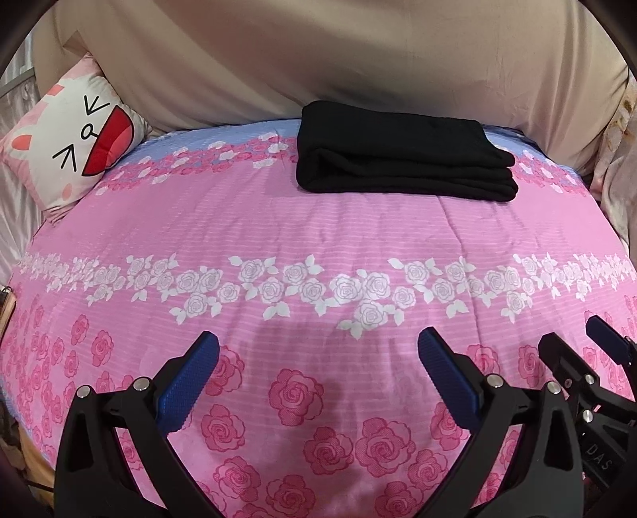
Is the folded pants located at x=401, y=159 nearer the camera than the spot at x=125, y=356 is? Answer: No
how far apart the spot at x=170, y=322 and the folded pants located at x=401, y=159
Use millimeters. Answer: 288 millimeters
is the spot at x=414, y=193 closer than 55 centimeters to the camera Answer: Yes
